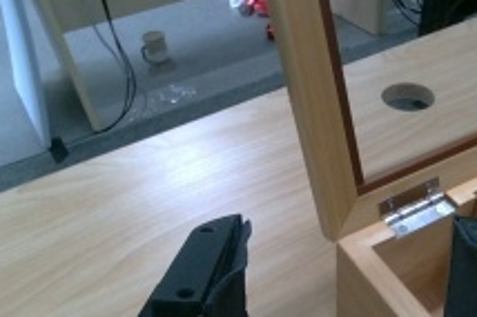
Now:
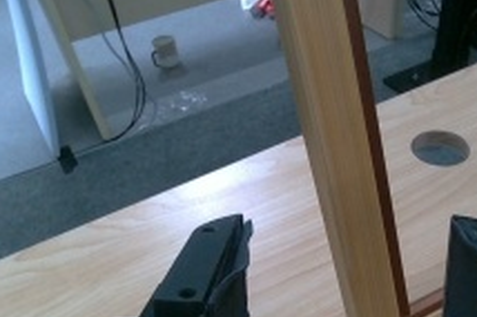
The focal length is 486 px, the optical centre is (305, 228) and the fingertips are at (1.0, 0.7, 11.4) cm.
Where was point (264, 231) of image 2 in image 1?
[246, 164]
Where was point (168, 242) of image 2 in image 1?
[157, 175]
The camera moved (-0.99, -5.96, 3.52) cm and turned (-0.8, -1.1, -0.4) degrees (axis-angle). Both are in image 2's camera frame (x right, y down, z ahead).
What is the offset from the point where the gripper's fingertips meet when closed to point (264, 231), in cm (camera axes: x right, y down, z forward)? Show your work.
In image 1: (246, 164)
Lens distortion: small
With the camera's turn undone = (246, 164) rotated by (0.8, 1.1, 0.4) degrees = (256, 157)
Disparity in y = 157 − 231 = -74 px
Pixels from centre = 157 − 228 = -71 px
Depth = (focal length × move down − pixels from centre × move ahead) ÷ disparity = (486 × (-5.96) − (-71) × 3.52) ÷ (-74) = (-2896.56 − (-249.92)) ÷ (-74) = -2646.64 ÷ (-74) = 35.8 cm
Right of the camera = (x − centre x) × depth ÷ focal length = (264 − 305) × 35.8 ÷ 486 = -3.0 cm
Down from the camera = (y − centre y) × depth ÷ focal length = (231 − 228) × 35.8 ÷ 486 = 0.2 cm
From the fingertips = (right, down, depth) − fingertips = (-3.0, 0.2, 35.8) − (1.0, 0.7, 11.4) = (-4.0, -0.5, 24.4) cm
Would closing now pinch that exact spot? no
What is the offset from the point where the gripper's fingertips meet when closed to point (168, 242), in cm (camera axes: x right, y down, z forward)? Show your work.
In image 1: (157, 175)
Lens distortion: small
With the camera's turn undone = (157, 175) rotated by (0.8, 1.1, 0.4) degrees = (167, 167)
Disparity in y = 167 − 242 = -75 px
Pixels from centre = 167 − 228 = -61 px
Depth = (focal length × move down − pixels from centre × move ahead) ÷ disparity = (486 × (-5.96) − (-61) × 3.52) ÷ (-75) = (-2896.56 − (-214.72)) ÷ (-75) = -2681.84 ÷ (-75) = 35.8 cm
Right of the camera = (x − centre x) × depth ÷ focal length = (168 − 305) × 35.8 ÷ 486 = -10.1 cm
Down from the camera = (y − centre y) × depth ÷ focal length = (242 − 228) × 35.8 ÷ 486 = 1.0 cm
From the fingertips = (right, down, depth) − fingertips = (-10.1, 1.0, 35.8) − (1.0, 0.7, 11.4) = (-11.1, 0.3, 24.4) cm
Would closing now pinch that exact spot? no
